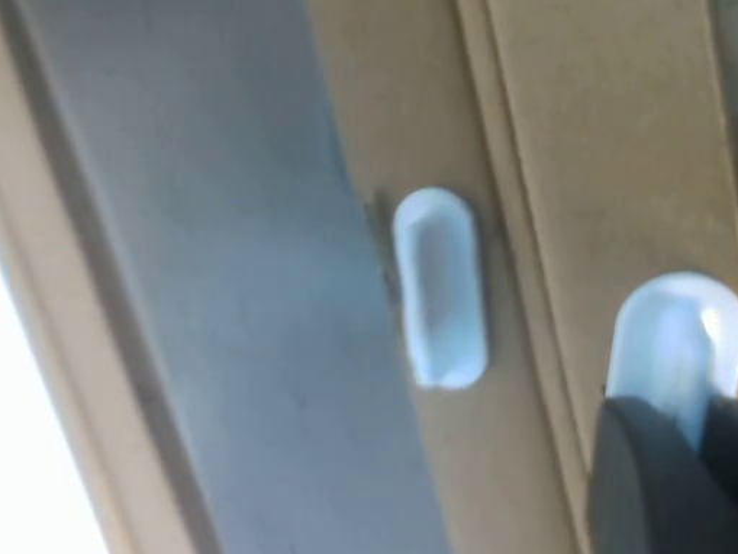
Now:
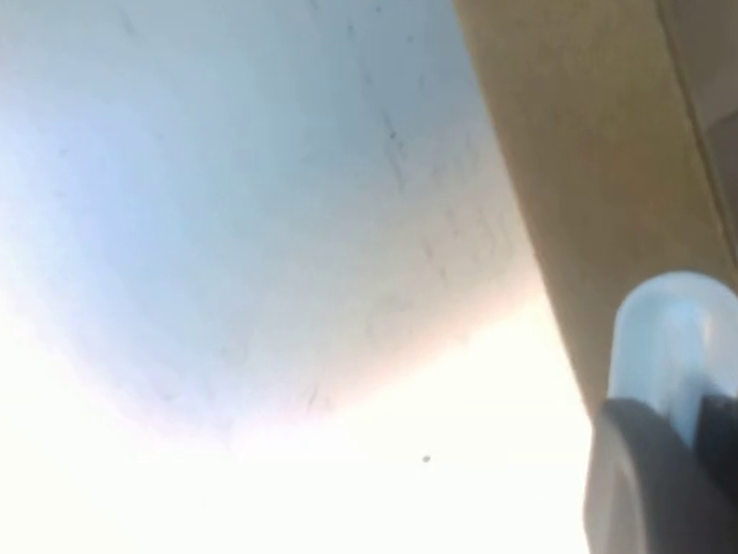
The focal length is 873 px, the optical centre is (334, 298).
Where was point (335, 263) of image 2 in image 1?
out of view
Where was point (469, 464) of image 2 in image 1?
out of view
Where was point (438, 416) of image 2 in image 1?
out of view
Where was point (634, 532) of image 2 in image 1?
on the gripper
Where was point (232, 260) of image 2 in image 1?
out of view
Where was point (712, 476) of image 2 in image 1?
on the gripper
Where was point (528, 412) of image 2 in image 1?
out of view
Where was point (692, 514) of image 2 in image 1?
on the gripper
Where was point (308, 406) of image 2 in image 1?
out of view
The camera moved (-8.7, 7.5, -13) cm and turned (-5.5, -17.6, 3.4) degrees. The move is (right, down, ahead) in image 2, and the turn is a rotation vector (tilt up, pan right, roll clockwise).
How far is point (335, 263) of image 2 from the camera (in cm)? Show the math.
Match in image 1: out of view, so can't triangulate
Estimated depth ≈ 30.0 cm
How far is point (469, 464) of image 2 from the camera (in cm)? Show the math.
Match in image 1: out of view, so can't triangulate
Estimated depth ≈ 33.1 cm
